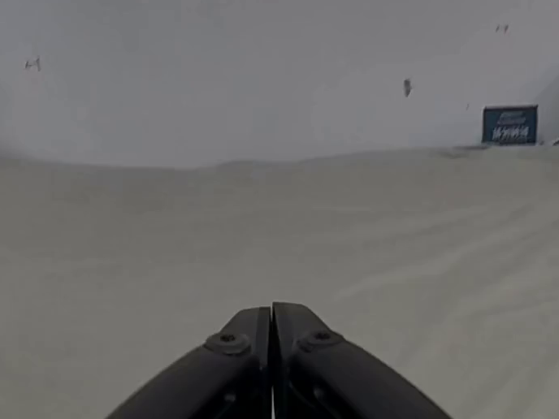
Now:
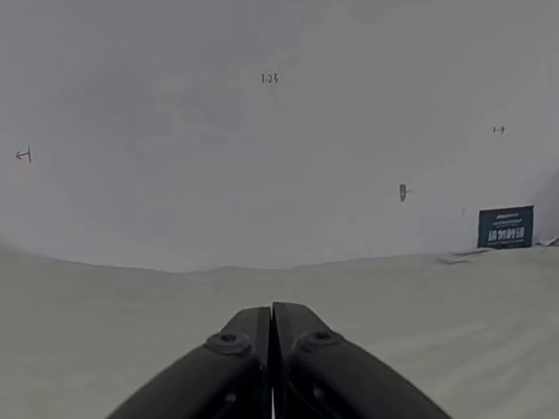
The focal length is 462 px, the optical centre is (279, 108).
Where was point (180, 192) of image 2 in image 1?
[188, 90]
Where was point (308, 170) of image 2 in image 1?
[313, 64]
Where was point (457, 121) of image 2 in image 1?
[459, 17]
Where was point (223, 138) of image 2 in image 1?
[229, 34]
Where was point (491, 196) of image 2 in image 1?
[495, 94]
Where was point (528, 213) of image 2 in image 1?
[532, 113]
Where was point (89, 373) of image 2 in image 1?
[101, 255]
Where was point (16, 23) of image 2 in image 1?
out of view
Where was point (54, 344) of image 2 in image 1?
[67, 233]
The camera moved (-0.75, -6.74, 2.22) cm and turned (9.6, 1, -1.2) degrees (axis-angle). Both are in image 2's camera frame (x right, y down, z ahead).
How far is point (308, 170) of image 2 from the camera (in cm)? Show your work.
Match in image 1: (313, 64)
Lens distortion: small
Corrected for the turn = (313, 64) rotated by (-9.6, -1, 1.2) degrees = (305, 142)
Disparity in y = 142 - 170 = -28 px
Pixels from centre = 142 - 108 = 34 px
Depth = (focal length · move down - pixels from centre · move ahead) / disparity = (462 · (-6.74) - 34 · 2.22) / (-28) = (-3113.88 - 75.48) / (-28) = -3189.36 / (-28) = 113.9 cm
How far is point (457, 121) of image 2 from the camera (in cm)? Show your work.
Match in image 1: (459, 17)
Lens distortion: too large to triangulate
Depth ≈ 114.7 cm
